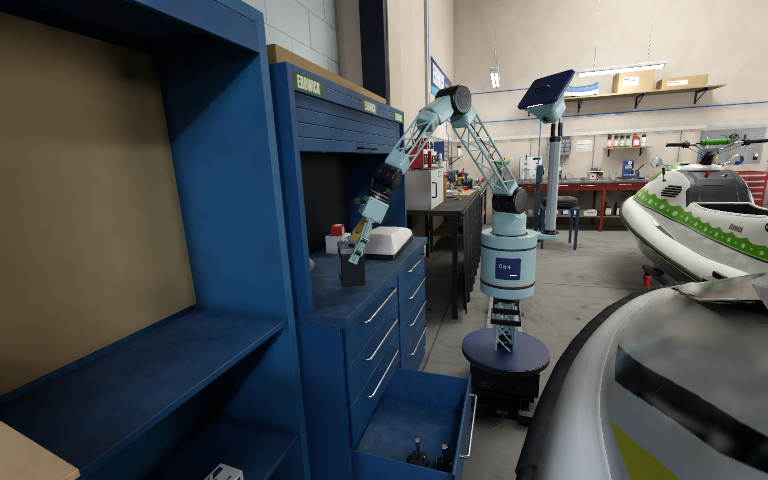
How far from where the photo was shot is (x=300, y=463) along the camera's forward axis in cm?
124.8

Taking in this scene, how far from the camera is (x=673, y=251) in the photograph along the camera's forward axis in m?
2.756

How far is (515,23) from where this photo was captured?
6549 millimetres

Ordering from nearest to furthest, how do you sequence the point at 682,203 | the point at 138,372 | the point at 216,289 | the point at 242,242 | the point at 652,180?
the point at 138,372
the point at 242,242
the point at 216,289
the point at 682,203
the point at 652,180

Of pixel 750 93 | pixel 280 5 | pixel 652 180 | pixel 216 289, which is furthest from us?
pixel 750 93

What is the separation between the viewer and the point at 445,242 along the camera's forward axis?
5.896m

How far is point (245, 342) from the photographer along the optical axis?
991 mm

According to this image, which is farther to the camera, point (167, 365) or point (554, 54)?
point (554, 54)

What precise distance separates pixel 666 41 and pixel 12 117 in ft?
26.775

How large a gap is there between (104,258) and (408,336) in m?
1.483

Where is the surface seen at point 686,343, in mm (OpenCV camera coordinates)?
(484, 166, 564)

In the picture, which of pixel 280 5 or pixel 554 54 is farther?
pixel 554 54

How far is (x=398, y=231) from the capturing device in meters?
1.979

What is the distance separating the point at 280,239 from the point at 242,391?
0.608 metres

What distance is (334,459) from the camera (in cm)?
132.0

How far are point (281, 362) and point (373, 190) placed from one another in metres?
0.685

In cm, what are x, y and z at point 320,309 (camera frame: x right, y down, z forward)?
(-22.4, 24.5, 124.5)

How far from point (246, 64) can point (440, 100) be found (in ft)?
2.488

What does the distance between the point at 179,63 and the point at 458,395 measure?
1.787 meters

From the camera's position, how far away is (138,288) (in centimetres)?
104.2

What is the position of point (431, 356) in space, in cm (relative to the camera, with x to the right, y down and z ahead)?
(33.7, 82.6, 249.8)

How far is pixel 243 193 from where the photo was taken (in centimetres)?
107.3
